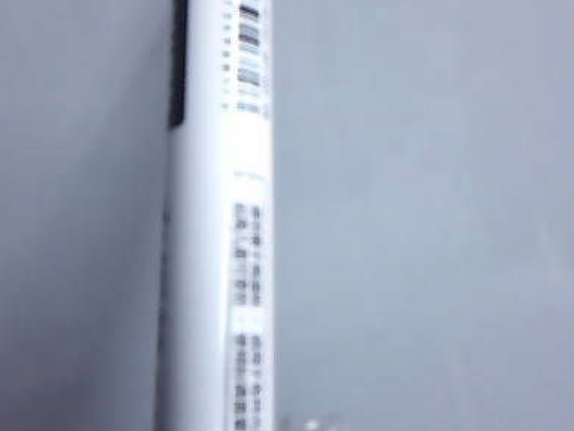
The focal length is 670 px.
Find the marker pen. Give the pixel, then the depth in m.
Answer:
[219,242], 0.082 m

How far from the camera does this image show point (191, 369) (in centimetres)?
8.0

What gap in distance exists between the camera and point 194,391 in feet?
0.259

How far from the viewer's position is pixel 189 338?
0.264 ft

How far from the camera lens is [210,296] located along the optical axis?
0.081 m

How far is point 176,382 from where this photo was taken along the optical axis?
0.080 m

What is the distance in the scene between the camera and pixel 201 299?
0.081 m

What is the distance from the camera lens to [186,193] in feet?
0.276
